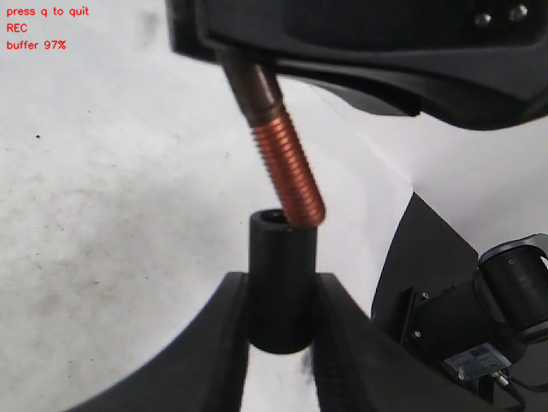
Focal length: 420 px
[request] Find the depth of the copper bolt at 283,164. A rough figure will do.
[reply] 9 centimeters
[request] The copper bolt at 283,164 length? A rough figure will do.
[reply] 4 centimeters
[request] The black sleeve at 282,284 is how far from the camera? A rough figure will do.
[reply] 10 centimeters
